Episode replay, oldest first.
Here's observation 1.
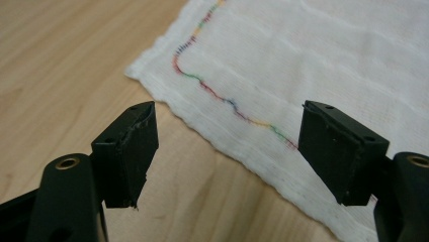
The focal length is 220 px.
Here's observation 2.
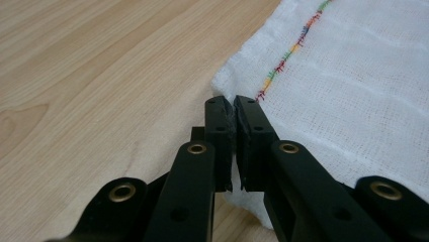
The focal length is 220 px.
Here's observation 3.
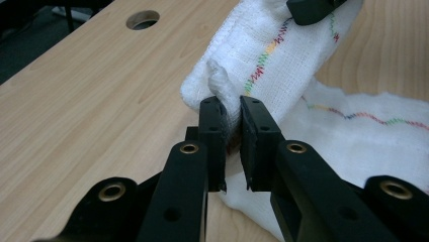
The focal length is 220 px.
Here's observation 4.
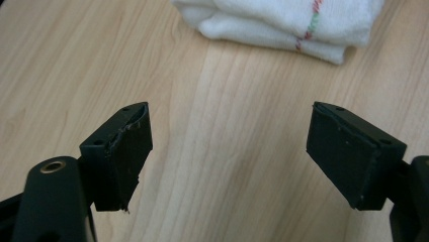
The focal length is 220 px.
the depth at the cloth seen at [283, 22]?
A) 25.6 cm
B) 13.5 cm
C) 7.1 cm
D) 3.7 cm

B) 13.5 cm

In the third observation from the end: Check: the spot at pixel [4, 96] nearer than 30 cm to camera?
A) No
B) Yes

B) Yes

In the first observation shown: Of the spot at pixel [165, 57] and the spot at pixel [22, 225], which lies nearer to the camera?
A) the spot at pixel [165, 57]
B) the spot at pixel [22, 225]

B) the spot at pixel [22, 225]

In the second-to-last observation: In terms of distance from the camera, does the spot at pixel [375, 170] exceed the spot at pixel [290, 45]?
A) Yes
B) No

A) Yes

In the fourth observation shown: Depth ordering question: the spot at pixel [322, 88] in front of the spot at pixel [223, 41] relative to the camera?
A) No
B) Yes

B) Yes

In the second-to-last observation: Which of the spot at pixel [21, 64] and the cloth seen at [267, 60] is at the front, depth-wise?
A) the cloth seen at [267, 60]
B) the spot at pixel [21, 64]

A) the cloth seen at [267, 60]

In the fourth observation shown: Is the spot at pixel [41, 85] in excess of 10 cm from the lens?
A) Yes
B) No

A) Yes

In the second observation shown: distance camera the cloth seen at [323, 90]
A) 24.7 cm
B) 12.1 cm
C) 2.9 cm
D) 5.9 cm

B) 12.1 cm

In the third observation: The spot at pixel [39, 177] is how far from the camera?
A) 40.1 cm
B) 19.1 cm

B) 19.1 cm

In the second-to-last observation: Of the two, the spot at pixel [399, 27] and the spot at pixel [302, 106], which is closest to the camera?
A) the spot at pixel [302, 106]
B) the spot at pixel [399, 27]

A) the spot at pixel [302, 106]

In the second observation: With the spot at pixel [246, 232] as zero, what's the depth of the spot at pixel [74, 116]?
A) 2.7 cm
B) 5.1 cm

A) 2.7 cm

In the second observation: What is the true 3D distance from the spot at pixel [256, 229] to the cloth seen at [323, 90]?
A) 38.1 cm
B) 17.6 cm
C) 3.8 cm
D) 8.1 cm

D) 8.1 cm

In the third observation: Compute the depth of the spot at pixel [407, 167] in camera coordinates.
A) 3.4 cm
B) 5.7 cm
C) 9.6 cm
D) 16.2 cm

D) 16.2 cm

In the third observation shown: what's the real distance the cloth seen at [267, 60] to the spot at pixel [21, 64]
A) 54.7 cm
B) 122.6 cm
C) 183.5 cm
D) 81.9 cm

C) 183.5 cm

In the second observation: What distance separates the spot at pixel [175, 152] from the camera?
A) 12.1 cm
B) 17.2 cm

A) 12.1 cm

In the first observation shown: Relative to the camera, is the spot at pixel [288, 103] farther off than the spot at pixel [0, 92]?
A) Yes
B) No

B) No

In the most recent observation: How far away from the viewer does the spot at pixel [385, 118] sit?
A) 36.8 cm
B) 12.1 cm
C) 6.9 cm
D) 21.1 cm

B) 12.1 cm

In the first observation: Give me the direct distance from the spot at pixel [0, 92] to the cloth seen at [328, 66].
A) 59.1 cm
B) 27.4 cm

B) 27.4 cm

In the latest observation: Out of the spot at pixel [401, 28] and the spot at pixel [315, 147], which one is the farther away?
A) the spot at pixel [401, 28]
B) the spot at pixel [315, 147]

A) the spot at pixel [401, 28]

